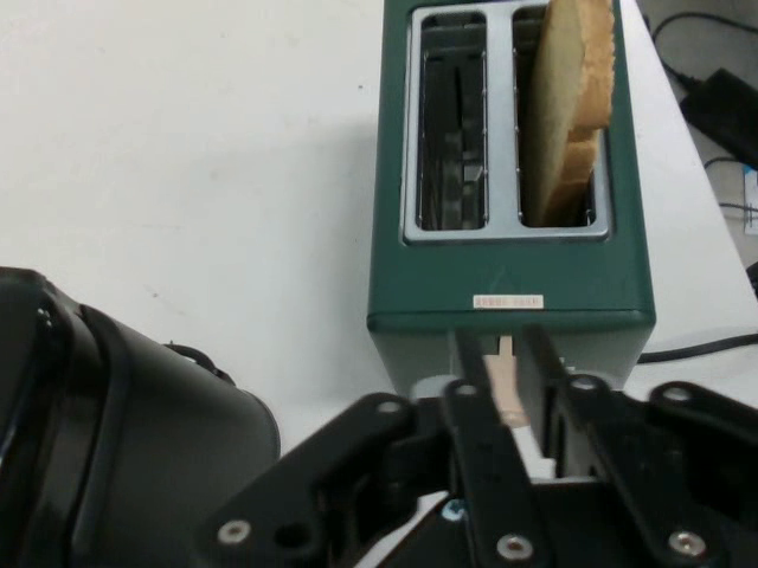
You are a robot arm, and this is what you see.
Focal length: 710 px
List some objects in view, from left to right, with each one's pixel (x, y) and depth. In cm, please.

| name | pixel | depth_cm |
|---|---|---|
| green toaster | [454, 247] | 33.0 |
| bread slice | [569, 94] | 32.1 |
| black power adapter | [723, 105] | 111.2 |

